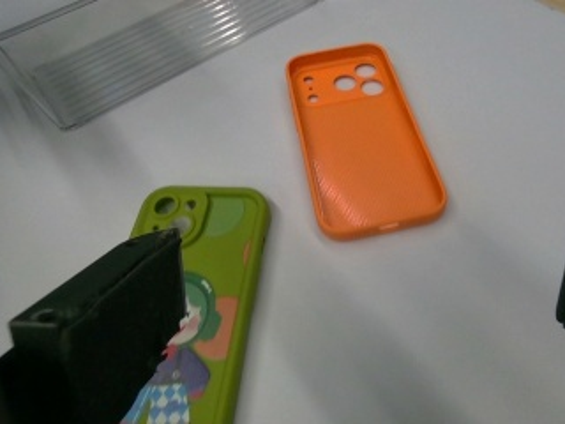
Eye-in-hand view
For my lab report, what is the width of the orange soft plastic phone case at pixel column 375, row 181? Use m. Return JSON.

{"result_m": 0.074}

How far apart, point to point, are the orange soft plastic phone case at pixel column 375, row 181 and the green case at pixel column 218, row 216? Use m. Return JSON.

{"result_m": 0.095}

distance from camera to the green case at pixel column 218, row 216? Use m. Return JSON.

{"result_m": 0.218}

